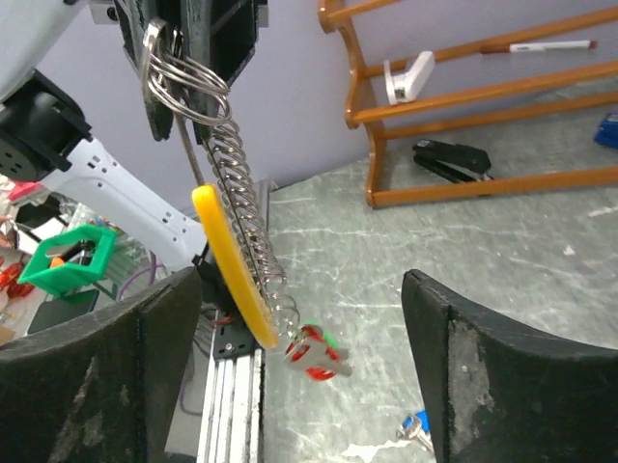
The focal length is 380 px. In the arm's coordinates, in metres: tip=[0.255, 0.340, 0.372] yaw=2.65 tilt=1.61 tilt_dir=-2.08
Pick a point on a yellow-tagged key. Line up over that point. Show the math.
Yellow-tagged key: at (252, 306)
Spot straight below the gripper: (435, 457)
Offset right in the image ≈ -0.010 m
Offset up in the image ≈ -0.024 m, ignoring height (the point only appears above the landing spot because of the viewpoint)
Image right, in the arm's axes = (cos(yaw), sin(yaw)) = (cos(2.65), sin(2.65)) = (-0.882, 0.472)
Image up, in the arm's axes = (-sin(yaw), cos(yaw)) = (-0.472, -0.882)
Move = offset right · image right + offset up · image up = -0.010 · (-0.882, 0.472) + (-0.024) · (-0.472, -0.882) = (0.020, 0.016) m
Target = tip + move = (0.255, 0.340) + (0.020, 0.016) = (0.275, 0.356) m
Distance to move = √(0.020² + 0.016²) = 0.026 m
Lined up before the move (within 0.02 m)? 0.026 ≥ 0.02, so no
